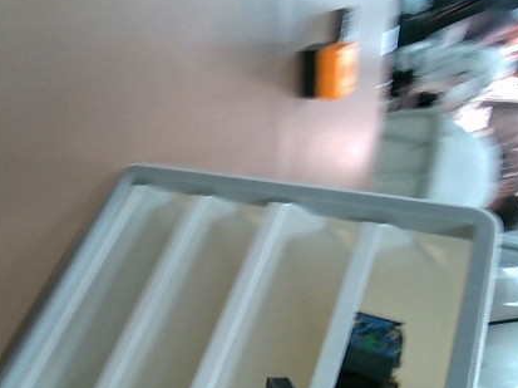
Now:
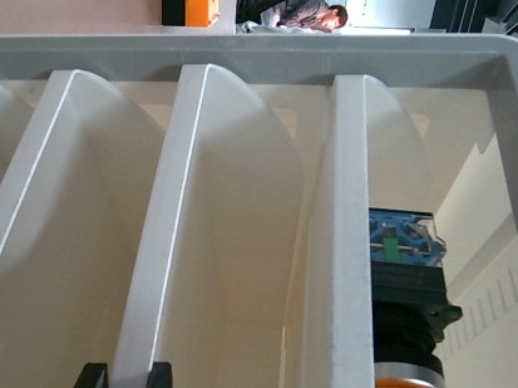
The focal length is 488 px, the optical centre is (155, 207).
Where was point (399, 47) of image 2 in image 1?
[409, 210]
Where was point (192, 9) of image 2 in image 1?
[321, 86]
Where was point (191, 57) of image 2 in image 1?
[277, 197]
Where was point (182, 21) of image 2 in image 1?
[314, 95]
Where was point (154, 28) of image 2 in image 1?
[290, 100]
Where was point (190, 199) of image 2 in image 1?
[263, 289]
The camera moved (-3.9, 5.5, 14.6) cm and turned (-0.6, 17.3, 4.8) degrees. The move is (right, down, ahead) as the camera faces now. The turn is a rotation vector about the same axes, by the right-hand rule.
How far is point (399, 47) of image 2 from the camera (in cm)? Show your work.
In image 1: (409, 210)
Lens distortion: small
Corrected for the turn = (409, 210) rotated by (0.6, -17.3, -4.8) degrees = (242, 191)
Parallax in x = 242 − 399 = -157 px
Pixels from centre = 242 − 155 = 87 px
Depth = (focal length × move right − pixels from centre × move ahead) / parallax = (488 × (-3.9) − 87 × 14.6) / (-157) = (-1903.2 − 1270.2) / (-157) = -3173.4 / (-157) = 20.2 cm
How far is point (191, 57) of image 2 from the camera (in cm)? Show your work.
In image 1: (277, 197)
Lens distortion: small
Corrected for the turn = (277, 197) rotated by (0.6, -17.3, -4.8) degrees = (126, 188)
Parallax in y = 188 − 57 = 131 px
Pixels from centre = 188 − 207 = -19 px
Depth = (focal length × move down − pixels from centre × move ahead) / parallax = (488 × 5.5 − (-19) × 14.6) / 131 = (2684 − (-277.4)) / 131 = 2961.4 / 131 = 22.6 cm
